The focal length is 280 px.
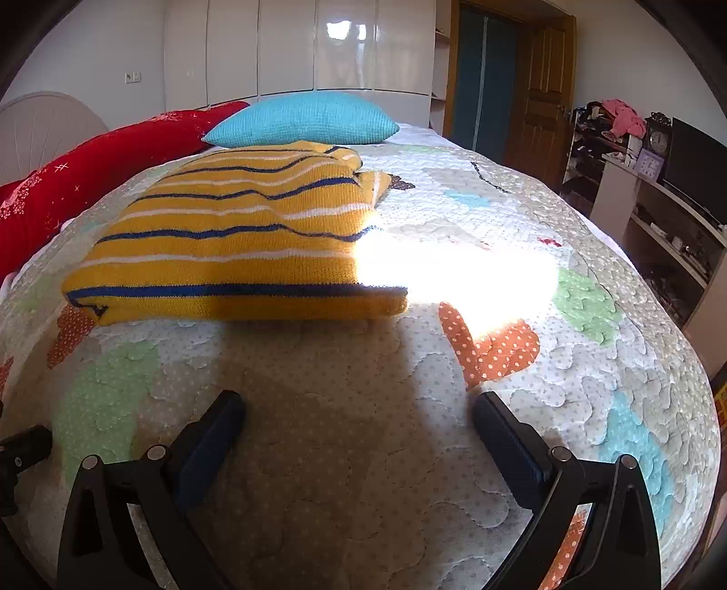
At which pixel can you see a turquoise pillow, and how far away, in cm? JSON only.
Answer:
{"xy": [302, 120], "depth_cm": 48.3}

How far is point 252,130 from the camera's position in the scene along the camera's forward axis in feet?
1.594

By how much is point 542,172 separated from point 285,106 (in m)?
2.471

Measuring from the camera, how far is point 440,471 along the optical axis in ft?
0.285

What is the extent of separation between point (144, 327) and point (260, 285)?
94 millimetres

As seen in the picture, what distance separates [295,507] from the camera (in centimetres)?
7.7

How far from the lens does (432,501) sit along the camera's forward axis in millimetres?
78

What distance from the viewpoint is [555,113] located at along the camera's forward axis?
149.5 cm

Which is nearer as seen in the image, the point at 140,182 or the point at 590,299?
the point at 590,299

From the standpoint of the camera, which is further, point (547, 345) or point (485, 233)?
point (485, 233)

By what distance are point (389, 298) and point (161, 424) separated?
0.383 ft

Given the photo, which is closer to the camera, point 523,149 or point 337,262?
point 337,262

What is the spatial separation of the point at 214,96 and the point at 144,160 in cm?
169.0

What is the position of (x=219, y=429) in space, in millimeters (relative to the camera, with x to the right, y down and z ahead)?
(-48, 40, 81)

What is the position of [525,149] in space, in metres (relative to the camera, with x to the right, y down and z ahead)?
(1.668, -1.641, 2.093)

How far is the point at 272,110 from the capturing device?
1.556 ft

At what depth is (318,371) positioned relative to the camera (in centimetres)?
12.0

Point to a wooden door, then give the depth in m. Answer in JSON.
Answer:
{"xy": [541, 104], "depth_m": 1.635}

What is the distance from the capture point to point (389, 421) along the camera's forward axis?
0.336 feet
